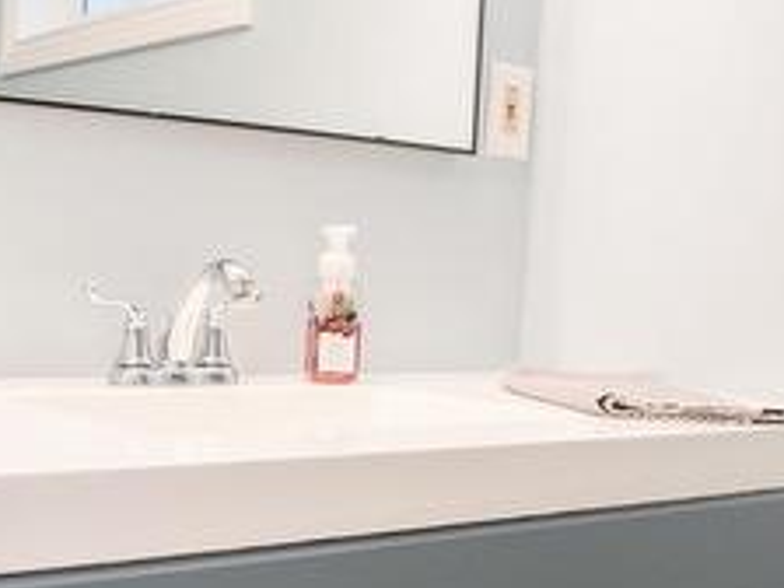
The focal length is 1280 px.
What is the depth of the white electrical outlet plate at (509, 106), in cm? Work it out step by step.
Endpoints: (512, 64), (504, 158)
Physical span ~ 13.1 cm
Apparent span = sqrt((512 - 504)**2 + (158 - 64)**2) = 94 px
Depth = focal length * physical span / apparent span = 1280 * 13.1 / 94 = 178.4 cm
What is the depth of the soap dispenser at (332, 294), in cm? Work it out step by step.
Endpoints: (331, 224), (331, 384)
Physical span ~ 19.0 cm
Apparent span = 384 - 224 = 160 px
Depth = focal length * physical span / apparent span = 1280 * 19.0 / 160 = 152.0 cm
